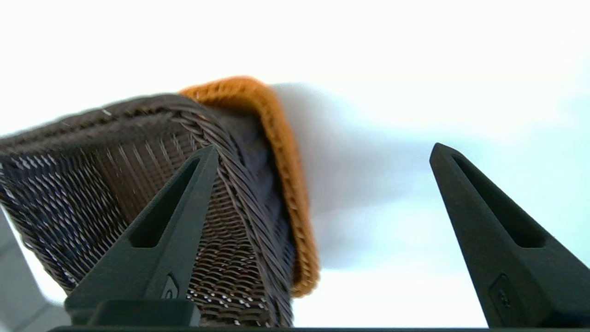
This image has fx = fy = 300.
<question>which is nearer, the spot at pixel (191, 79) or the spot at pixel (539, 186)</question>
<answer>The spot at pixel (539, 186), I think.</answer>
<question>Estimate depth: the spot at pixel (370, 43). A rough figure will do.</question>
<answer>12 inches or so.</answer>
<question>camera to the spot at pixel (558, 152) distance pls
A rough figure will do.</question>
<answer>It's 11 inches away.</answer>
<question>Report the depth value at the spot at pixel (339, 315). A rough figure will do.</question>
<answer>Somewhere near 16 inches.</answer>
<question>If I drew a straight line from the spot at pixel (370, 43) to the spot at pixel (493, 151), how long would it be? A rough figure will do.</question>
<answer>7 inches</answer>
